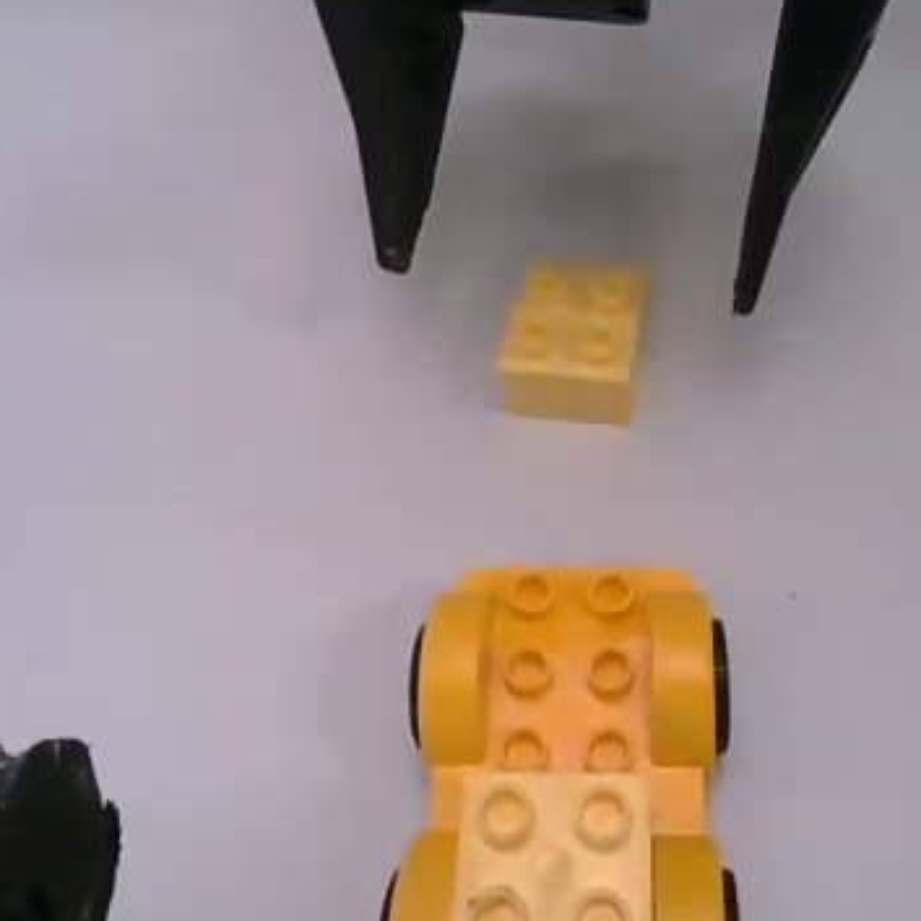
In the wrist camera image, the vertical offset of the pale-yellow plastic block at (x=552, y=906) from the gripper's pointing line is 6.5cm down.
The camera is separated from the pale-yellow plastic block at (x=552, y=906) by 16.0cm.
The lateral move that lines the hand up with the pale-yellow plastic block at (x=552, y=906) is 0.6cm to the left.
